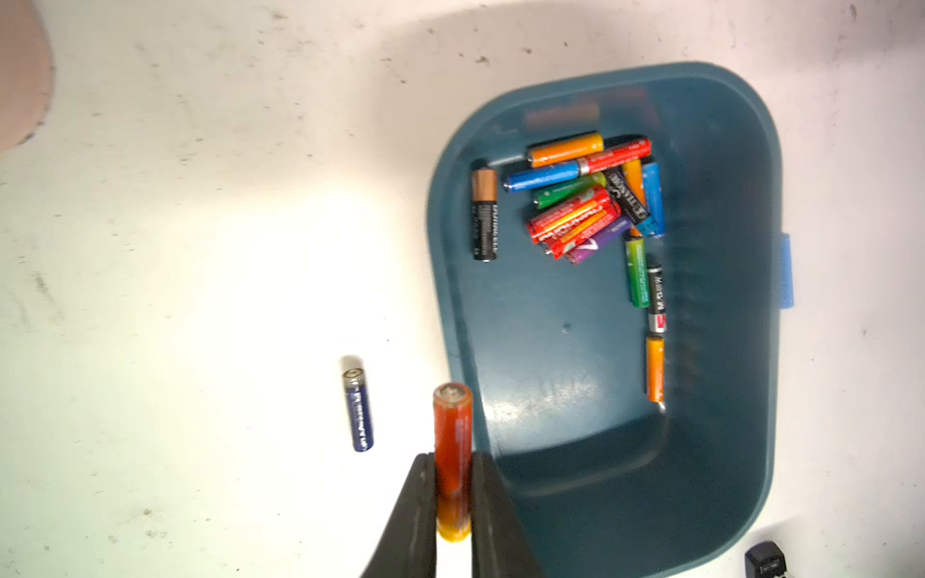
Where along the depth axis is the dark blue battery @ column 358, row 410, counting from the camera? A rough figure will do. 20 cm.
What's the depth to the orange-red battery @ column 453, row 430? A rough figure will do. Its depth is about 8 cm.
